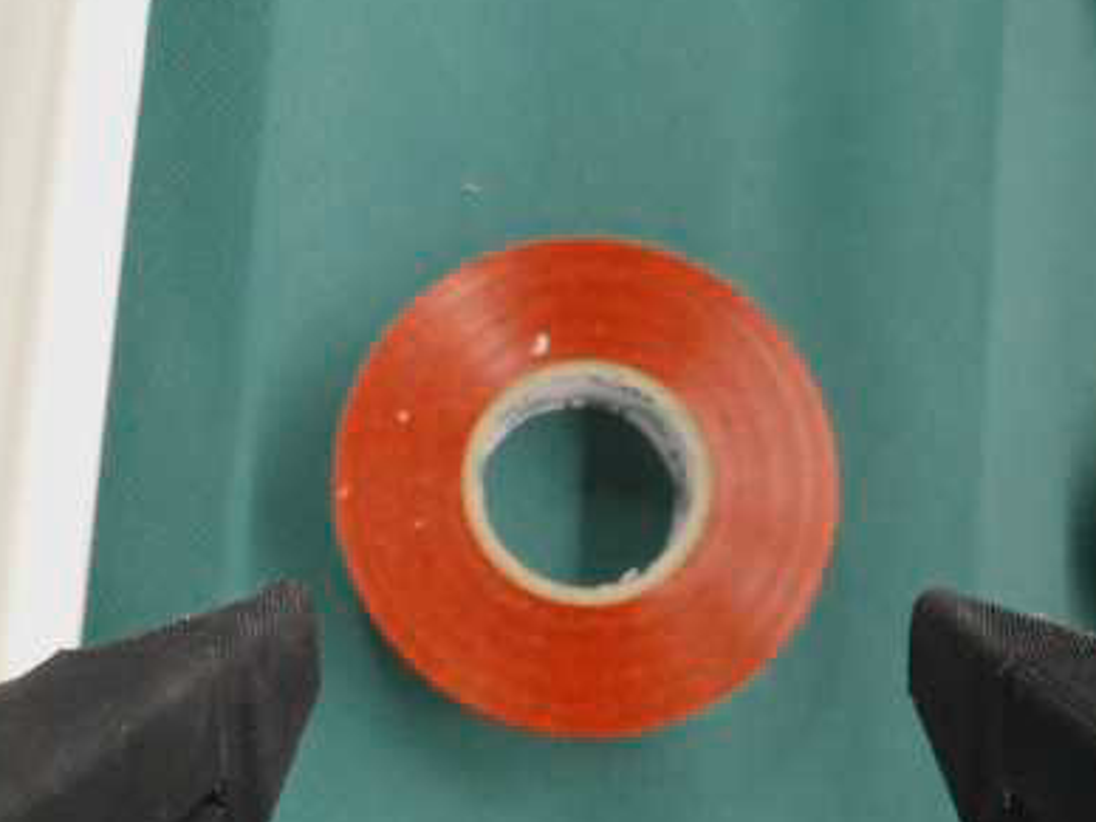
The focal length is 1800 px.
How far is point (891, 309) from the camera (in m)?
0.292
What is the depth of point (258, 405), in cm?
27.9
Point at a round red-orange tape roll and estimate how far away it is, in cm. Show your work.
Pixel: (535, 329)
Edges: (334, 488), (837, 488)
Span in the image = 837 - 334 = 503 px
Actual span: about 7.4 cm
Depth = focal length * actual span / span in the image = 1800 * 7.4 / 503 = 26.5 cm
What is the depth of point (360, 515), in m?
0.259
